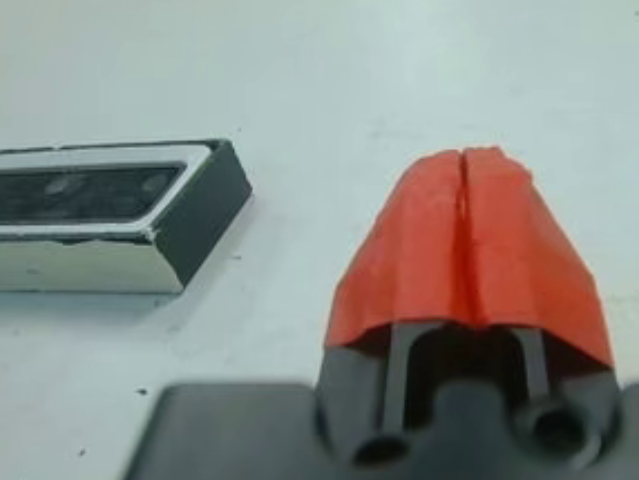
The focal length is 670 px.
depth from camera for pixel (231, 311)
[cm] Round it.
19

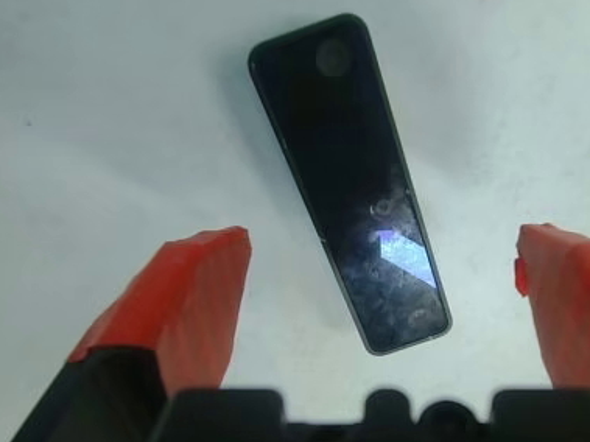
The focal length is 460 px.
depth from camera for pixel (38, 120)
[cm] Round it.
13

